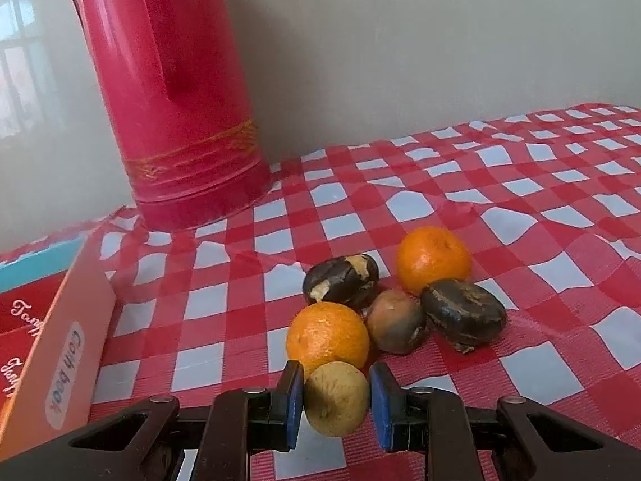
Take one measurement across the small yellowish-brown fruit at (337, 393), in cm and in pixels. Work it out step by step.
True size ≈ 2.6 cm
Edge pixels: (337, 361), (337, 437)
Size in pixels = 437 − 361 = 76 px
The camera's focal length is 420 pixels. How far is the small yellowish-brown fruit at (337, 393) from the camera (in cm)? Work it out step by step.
Distance from the camera = focal length × true size / size in pixels = 420 × 2.6 / 76 = 14.4 cm
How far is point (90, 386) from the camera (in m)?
0.206
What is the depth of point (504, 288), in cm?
22.8
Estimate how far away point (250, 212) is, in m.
0.379
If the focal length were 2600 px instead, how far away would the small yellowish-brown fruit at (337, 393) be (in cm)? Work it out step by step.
Distance from the camera = focal length × true size / size in pixels = 2600 × 2.6 / 76 = 88.9 cm
